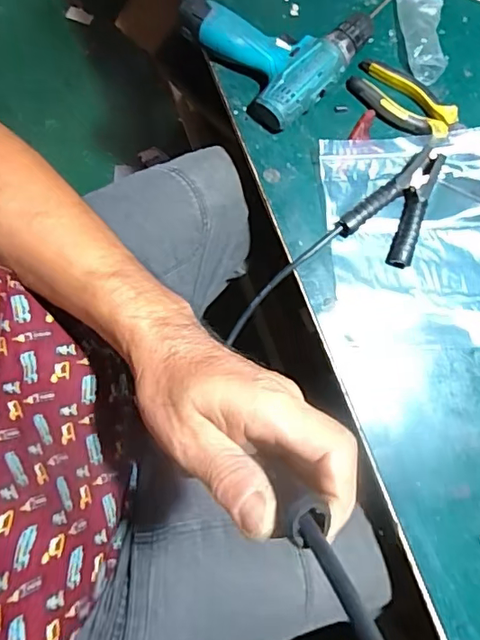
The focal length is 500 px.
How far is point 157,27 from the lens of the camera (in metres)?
0.926

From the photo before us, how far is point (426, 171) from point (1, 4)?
1405mm

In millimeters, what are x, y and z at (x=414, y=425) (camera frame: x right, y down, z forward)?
(177, 100, 529)

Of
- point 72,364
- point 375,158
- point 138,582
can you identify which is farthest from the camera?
point 375,158

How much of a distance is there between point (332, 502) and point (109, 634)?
1.139ft

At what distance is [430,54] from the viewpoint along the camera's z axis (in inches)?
21.65

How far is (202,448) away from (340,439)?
0.069 meters

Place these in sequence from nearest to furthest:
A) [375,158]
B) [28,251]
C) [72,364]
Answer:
1. [28,251]
2. [72,364]
3. [375,158]

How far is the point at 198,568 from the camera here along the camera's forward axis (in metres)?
0.518

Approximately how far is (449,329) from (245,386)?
35.9cm

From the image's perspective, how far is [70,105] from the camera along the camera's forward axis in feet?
4.295

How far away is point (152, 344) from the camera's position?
300mm

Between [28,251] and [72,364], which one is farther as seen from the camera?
[72,364]

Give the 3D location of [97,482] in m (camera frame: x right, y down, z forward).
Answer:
(-0.098, 0.108, 0.382)

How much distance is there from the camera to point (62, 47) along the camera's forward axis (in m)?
1.323

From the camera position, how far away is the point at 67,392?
377mm

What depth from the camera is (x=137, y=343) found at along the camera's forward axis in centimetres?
30.5

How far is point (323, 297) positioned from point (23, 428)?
0.321 metres

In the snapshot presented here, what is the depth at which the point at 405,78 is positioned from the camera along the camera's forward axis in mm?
562

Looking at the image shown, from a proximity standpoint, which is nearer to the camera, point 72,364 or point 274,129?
point 72,364

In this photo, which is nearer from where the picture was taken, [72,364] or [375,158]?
[72,364]

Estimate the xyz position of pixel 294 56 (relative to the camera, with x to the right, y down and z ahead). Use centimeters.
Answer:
(6.5, -31.0, 54.2)

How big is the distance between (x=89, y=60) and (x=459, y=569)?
1388mm
